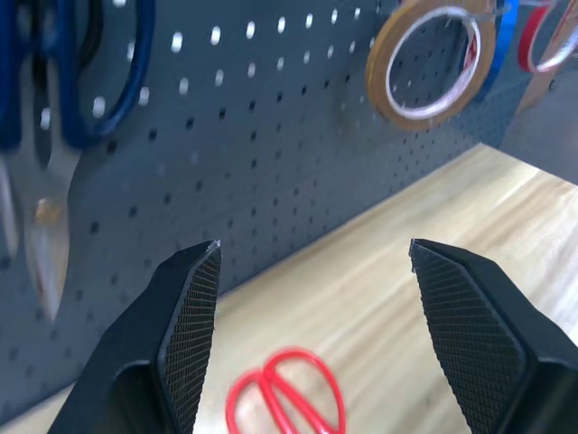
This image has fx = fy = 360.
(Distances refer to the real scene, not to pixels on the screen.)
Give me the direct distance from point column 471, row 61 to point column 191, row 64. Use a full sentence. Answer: Point column 471, row 61 and point column 191, row 64 sit about 22 cm from each other.
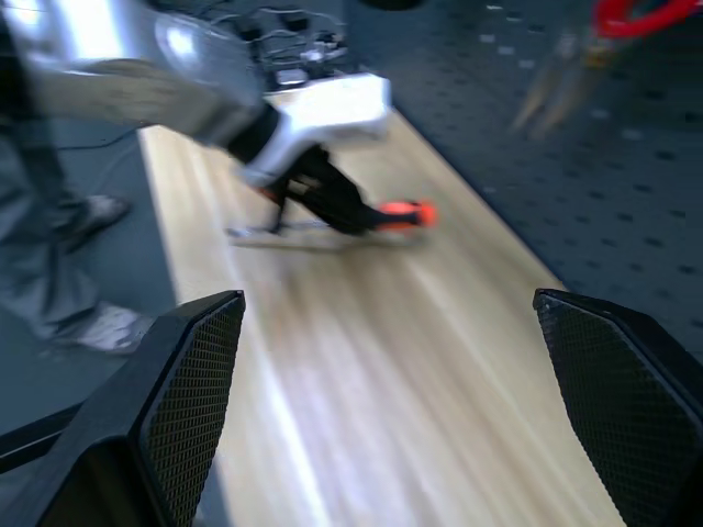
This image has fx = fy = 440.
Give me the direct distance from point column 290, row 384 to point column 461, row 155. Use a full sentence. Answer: Point column 290, row 384 and point column 461, row 155 sit about 28 cm from each other.
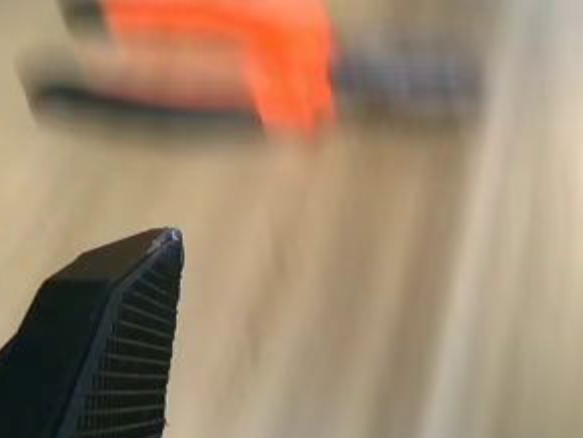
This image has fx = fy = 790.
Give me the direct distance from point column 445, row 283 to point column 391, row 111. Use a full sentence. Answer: Point column 445, row 283 and point column 391, row 111 sit about 6 cm from each other.
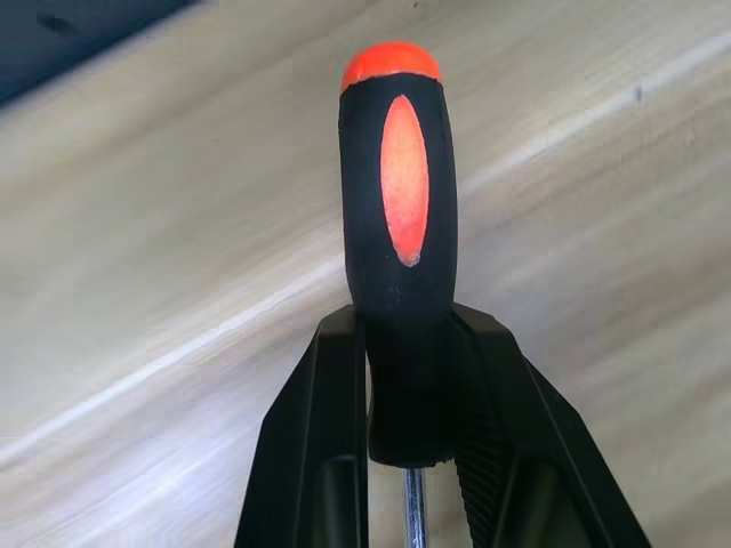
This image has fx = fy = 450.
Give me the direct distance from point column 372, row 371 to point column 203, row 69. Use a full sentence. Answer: Point column 372, row 371 and point column 203, row 69 sit about 12 cm from each other.
